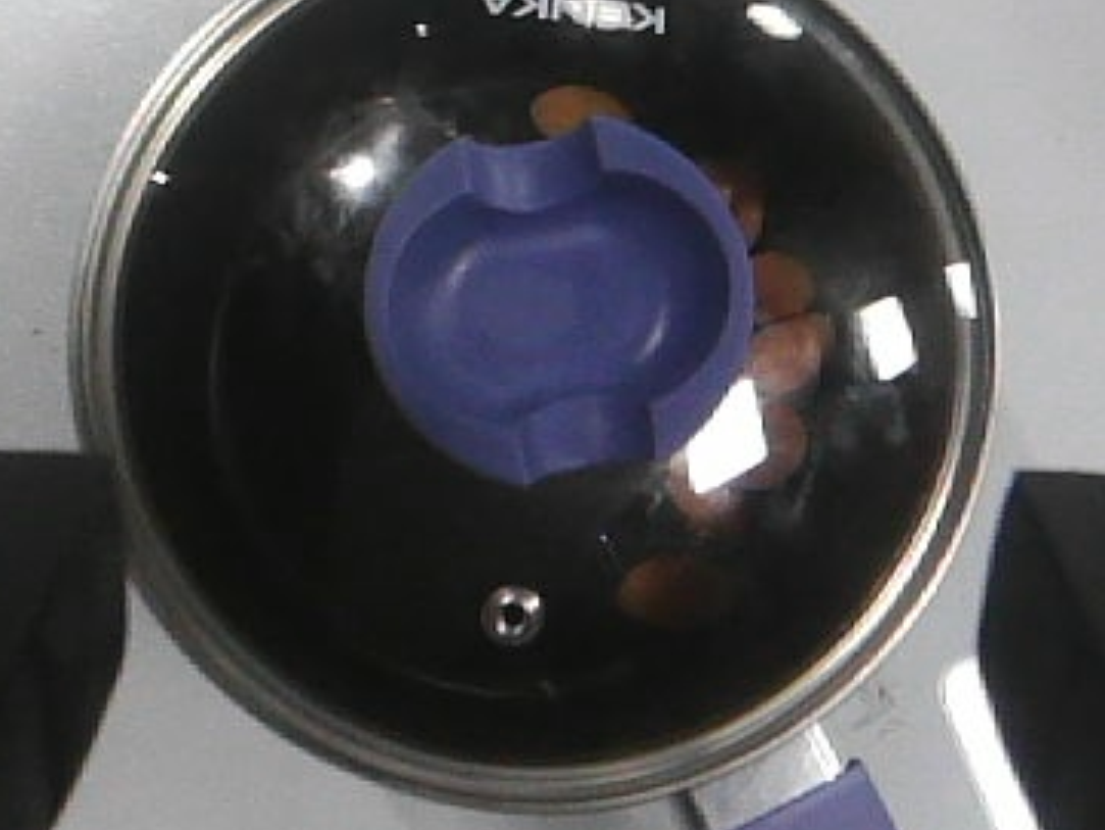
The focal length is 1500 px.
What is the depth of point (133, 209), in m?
0.277
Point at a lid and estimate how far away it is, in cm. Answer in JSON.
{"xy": [531, 347], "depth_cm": 23.7}
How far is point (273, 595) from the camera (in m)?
0.272
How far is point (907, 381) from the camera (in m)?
0.278
